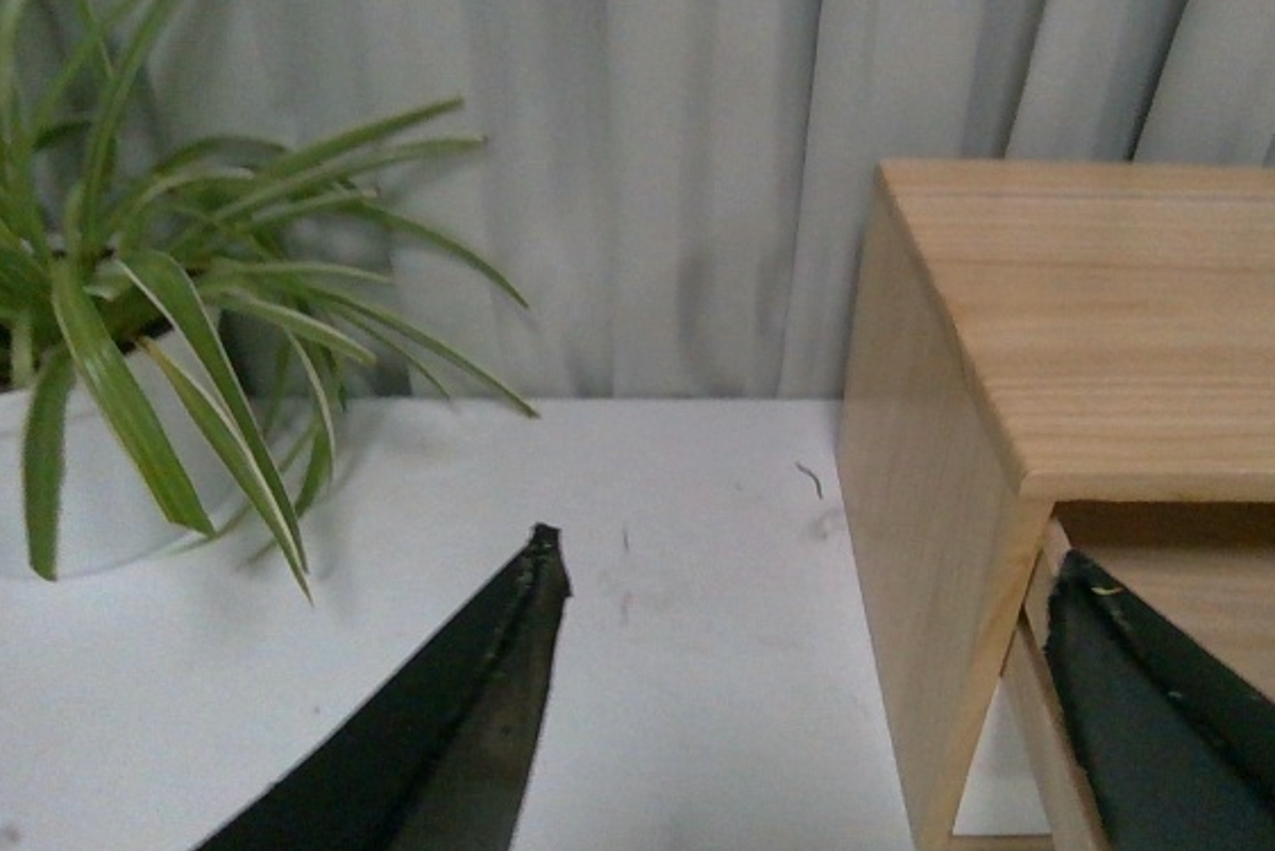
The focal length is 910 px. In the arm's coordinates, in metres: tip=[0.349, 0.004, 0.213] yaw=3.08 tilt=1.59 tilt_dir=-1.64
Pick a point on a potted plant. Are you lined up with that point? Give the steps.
Potted plant: pixel (146, 339)
Spot straight below the gripper: below the picture
Gap right in the picture ≈ -0.271 m
Gap up in the picture ≈ 0.306 m
Picture right, in the arm's axes = (cos(yaw), sin(yaw)) = (cos(3.08), sin(3.08)) = (-0.998, 0.062)
Picture up, in the arm's axes = (-sin(yaw), cos(yaw)) = (-0.062, -0.998)
Move = gap right · picture right + gap up · picture up = -0.271 · (-0.998, 0.062) + 0.306 · (-0.062, -0.998) = (0.251, -0.322) m
New position = tip + move = (0.349, 0.004) + (0.251, -0.322) = (0.600, -0.318) m
Length of the move = √(0.251² + (-0.322)²) = 0.408 m
Lined up (within 0.02 m)? 0.408 ≥ 0.02, so no
